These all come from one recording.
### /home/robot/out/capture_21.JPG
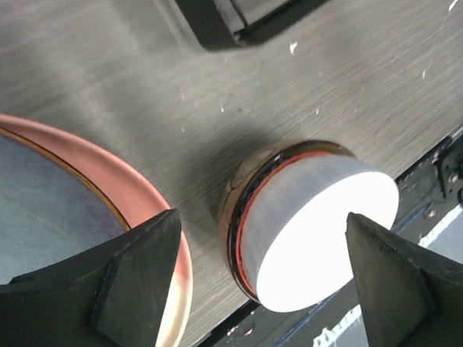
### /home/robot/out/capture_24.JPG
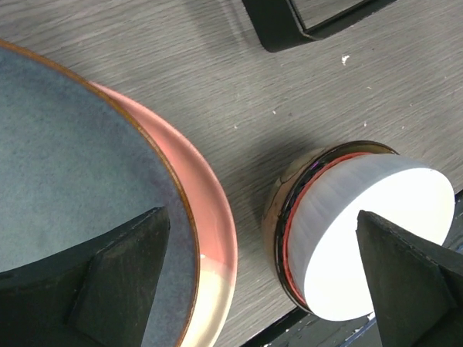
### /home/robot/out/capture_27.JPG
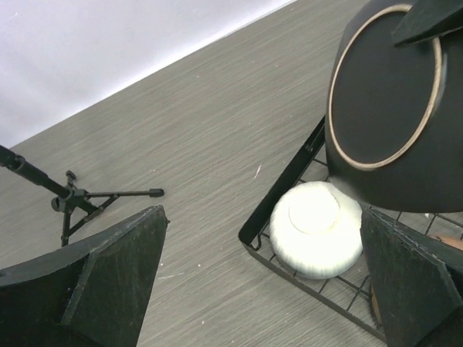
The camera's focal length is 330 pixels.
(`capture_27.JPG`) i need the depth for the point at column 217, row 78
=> about 63.5 cm
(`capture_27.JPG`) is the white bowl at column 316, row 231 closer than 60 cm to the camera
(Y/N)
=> Y
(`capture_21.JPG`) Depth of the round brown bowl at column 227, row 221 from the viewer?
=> about 21.5 cm
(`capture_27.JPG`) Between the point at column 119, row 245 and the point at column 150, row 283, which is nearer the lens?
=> the point at column 119, row 245
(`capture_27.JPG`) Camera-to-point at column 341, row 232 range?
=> about 34.2 cm
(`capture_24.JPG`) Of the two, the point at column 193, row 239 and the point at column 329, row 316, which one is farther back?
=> the point at column 329, row 316
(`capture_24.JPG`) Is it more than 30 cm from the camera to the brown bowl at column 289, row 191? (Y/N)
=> N
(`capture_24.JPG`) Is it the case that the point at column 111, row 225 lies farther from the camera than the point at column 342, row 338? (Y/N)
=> N
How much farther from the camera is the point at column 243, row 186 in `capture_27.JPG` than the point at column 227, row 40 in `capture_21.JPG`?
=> 32.0 cm
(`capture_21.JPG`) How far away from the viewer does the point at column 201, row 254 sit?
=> about 28.3 cm
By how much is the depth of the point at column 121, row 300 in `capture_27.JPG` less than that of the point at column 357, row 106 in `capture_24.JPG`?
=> 18.0 cm
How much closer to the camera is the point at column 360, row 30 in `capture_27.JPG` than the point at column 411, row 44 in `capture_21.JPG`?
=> 5.7 cm
